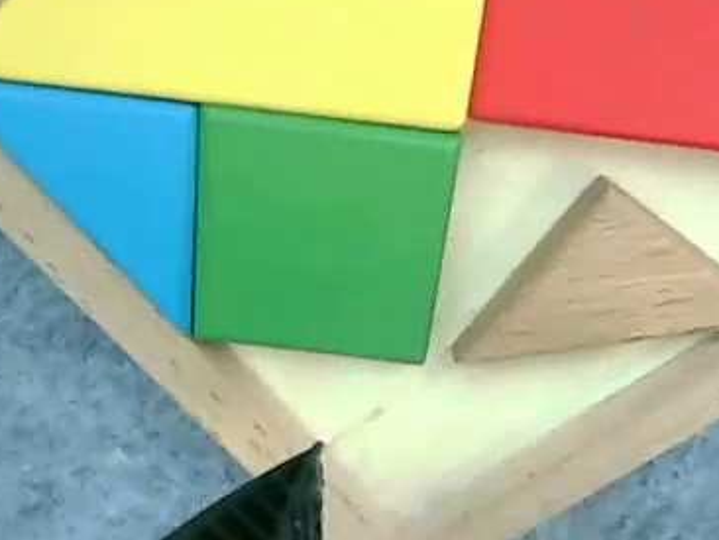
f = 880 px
closer one? point (205, 464) / the plain wood triangle at pixel (617, 275)
=> The plain wood triangle at pixel (617, 275)
Determine the distance from the green square at pixel (325, 234) to the square wooden tray at pixel (641, 436).
=> 59mm
So how far is the small blue triangle at pixel (101, 181) from point (386, 81)?
=> 42mm
What's the as-the-crow-flies distance from the plain wood triangle at pixel (617, 275) to point (474, 8)?
=> 43mm
Find the real distance, not the image one, between point (52, 65) and point (342, 179).
=> 40mm
Calculate the distance from point (560, 165) to point (334, 466).
=> 62mm
Which object lies further away from the lens, the square wooden tray at pixel (641, 436) or point (386, 81)?
=> The square wooden tray at pixel (641, 436)
What's the distance from my viewpoint to the small blue triangle at pixel (101, 181)?
=> 125mm
